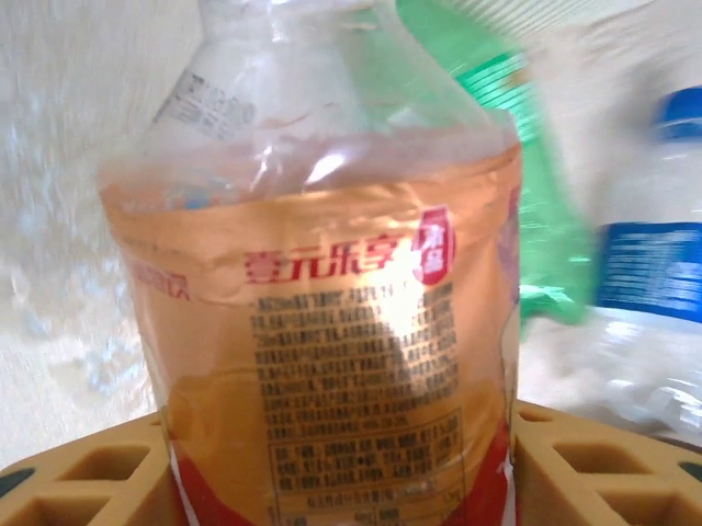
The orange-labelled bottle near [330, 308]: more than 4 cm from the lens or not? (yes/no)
Yes

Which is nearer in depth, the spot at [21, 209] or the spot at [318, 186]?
spot at [318, 186]

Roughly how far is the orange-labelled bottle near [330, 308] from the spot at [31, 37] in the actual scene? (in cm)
18.0

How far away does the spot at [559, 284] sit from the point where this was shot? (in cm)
15.9

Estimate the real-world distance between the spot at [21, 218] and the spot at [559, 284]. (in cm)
20.4

